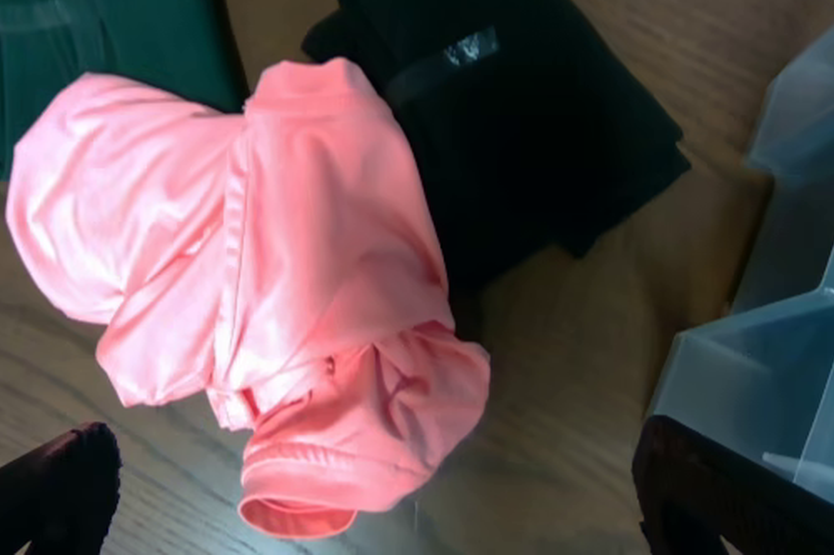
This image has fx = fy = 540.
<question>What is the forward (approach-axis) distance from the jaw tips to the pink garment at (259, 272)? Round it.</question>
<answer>5 inches</answer>
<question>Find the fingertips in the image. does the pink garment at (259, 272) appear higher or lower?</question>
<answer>higher</answer>
